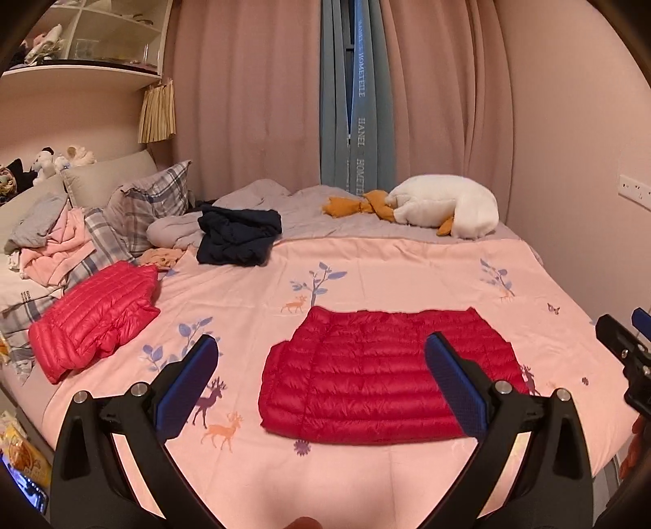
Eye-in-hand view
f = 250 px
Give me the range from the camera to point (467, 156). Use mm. Approx. 1283 millimetres
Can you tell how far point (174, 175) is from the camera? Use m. Approx. 1.14 metres
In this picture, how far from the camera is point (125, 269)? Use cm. Approx. 63 centimetres
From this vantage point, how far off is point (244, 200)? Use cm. Approx. 129 centimetres
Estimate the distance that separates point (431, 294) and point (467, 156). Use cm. Approx. 116 centimetres
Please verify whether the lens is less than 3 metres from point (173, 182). Yes
